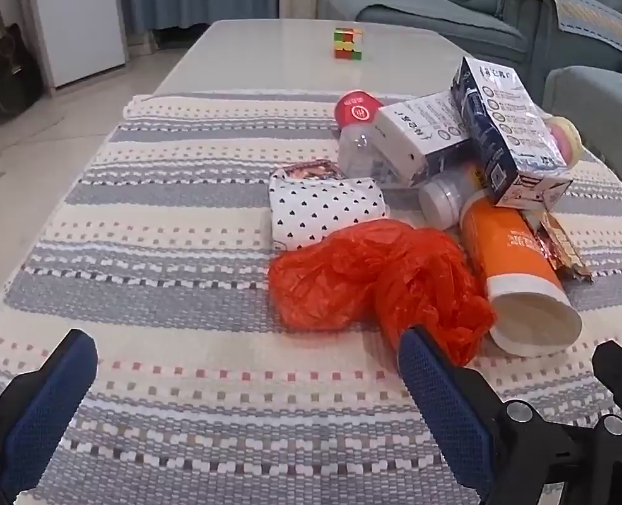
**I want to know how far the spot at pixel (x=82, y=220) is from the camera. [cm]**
28.8 cm.

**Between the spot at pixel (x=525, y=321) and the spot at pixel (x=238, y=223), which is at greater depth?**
The spot at pixel (x=238, y=223).

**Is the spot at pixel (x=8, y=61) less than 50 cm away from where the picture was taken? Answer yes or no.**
No.

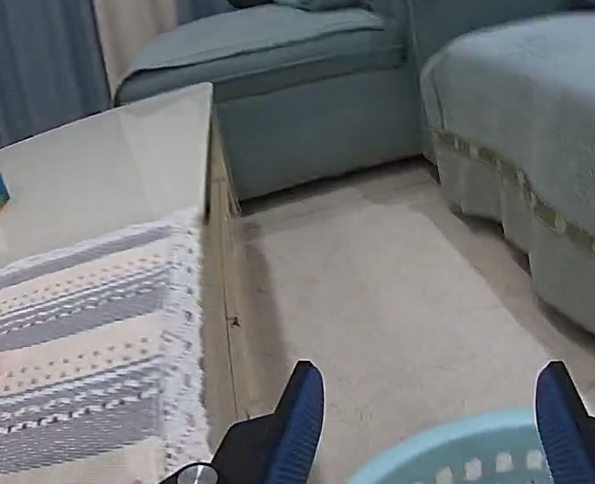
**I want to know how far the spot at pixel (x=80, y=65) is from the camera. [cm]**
209.7 cm.

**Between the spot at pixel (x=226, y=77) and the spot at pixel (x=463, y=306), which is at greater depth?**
The spot at pixel (x=226, y=77).

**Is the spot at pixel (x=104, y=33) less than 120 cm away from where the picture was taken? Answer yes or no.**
No.

